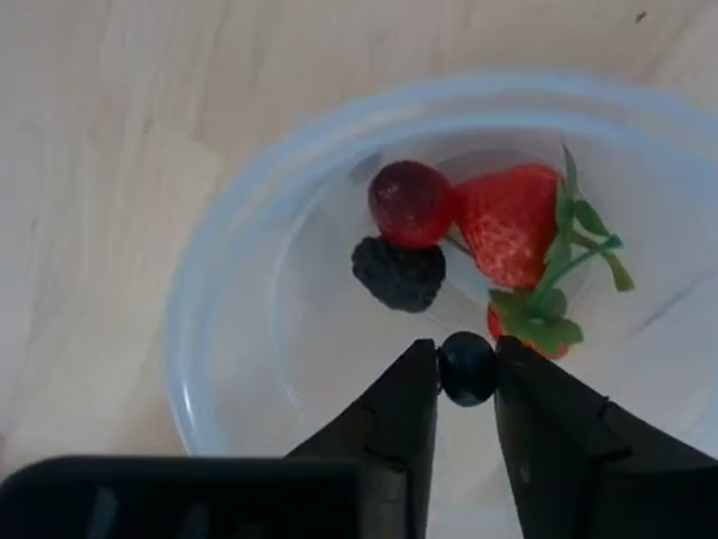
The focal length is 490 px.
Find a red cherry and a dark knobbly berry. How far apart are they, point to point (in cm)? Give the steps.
Red cherry: pixel (410, 202), depth ≈ 12.4 cm
Dark knobbly berry: pixel (400, 274), depth ≈ 13.4 cm
Gap across the image ≈ 1.9 cm
Depth gap = 13.4 − 12.4 = 1.0 cm
Distance = √(gap across the image² + depth gap²) = √(1.9² + 1.0²) = 2.1 cm
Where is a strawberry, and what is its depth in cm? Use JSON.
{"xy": [515, 225], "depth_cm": 12.0}
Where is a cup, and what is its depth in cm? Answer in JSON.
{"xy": [223, 300], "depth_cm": 17.8}
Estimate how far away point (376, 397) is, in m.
0.07
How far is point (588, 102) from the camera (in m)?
0.13
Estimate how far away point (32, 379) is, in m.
0.21
